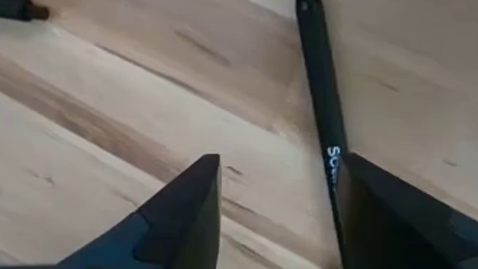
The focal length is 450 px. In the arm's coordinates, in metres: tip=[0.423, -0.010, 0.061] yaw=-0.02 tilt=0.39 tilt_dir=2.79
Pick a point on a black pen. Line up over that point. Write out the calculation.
Black pen: pixel (323, 122)
Where the gripper would land: (328, 111)
Error right in the picture ≈ -0.002 m
Error up in the picture ≈ -0.004 m
Picture right, in the arm's axes = (cos(yaw), sin(yaw)) = (cos(-0.02), sin(-0.02)) = (1.000, -0.020)
Picture up, in the arm's axes = (-sin(yaw), cos(yaw)) = (0.020, 1.000)
Move = error right * picture right + error up * picture up = -0.002 * (1.000, -0.020) + (-0.004) * (0.020, 1.000) = (-0.002, -0.004) m
Target = tip + move = (0.423, -0.010) + (-0.002, -0.004) = (0.421, -0.014) m
Length of the move = sqrt((-0.002)^2 + (-0.004)^2) = 0.004 m
Lined up to begin with (within 0.02 m)? 0.004 < 0.02, so yes
